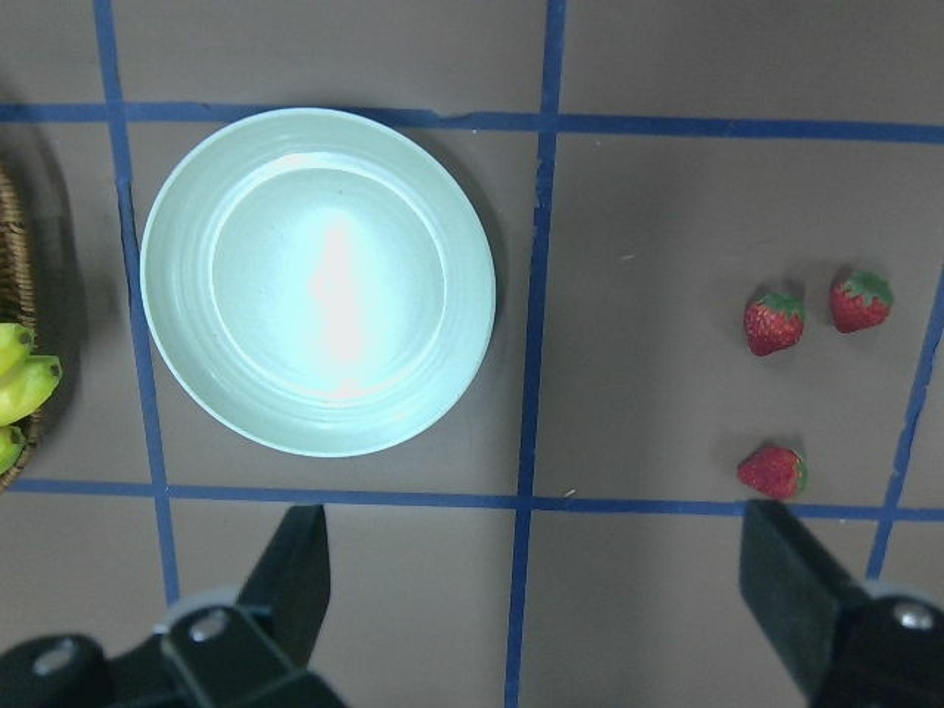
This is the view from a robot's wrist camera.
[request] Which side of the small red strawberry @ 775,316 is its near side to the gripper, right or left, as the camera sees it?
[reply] Left
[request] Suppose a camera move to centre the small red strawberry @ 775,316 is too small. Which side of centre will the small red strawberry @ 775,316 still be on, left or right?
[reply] Right
